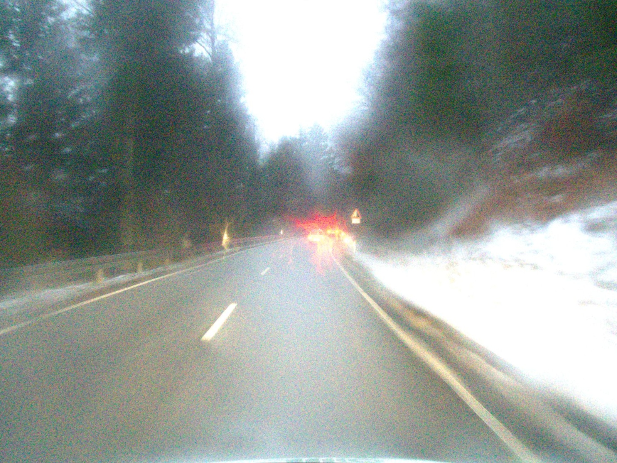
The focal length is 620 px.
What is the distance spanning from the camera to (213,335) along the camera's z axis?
8.84m

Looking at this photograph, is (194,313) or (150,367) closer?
(150,367)

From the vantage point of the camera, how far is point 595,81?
47.0ft

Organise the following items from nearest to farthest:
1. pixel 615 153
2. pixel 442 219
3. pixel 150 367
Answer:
1. pixel 150 367
2. pixel 615 153
3. pixel 442 219

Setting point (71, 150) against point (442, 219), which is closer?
point (442, 219)

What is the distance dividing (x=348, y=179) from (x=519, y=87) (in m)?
23.7

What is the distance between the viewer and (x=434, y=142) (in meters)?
27.7

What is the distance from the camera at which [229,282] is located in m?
17.0

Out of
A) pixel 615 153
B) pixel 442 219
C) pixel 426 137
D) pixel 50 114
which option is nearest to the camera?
pixel 615 153

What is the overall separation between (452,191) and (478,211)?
556cm

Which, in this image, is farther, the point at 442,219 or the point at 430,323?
the point at 442,219

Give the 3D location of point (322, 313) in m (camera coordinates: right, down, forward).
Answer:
(0.26, 1.40, 11.19)

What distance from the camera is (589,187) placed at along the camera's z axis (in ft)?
40.8

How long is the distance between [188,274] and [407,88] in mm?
12373

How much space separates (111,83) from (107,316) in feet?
64.8

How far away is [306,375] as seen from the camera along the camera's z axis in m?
6.74

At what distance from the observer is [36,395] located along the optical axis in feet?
18.7

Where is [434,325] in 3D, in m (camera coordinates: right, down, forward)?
(2.05, 1.44, 10.11)

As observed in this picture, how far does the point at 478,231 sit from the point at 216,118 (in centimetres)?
3421

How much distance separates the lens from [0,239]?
783 inches

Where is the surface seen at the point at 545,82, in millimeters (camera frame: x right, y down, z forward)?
(6957, -4176, 18326)

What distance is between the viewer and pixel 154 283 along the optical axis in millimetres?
16228

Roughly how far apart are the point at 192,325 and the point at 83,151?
14.3 meters
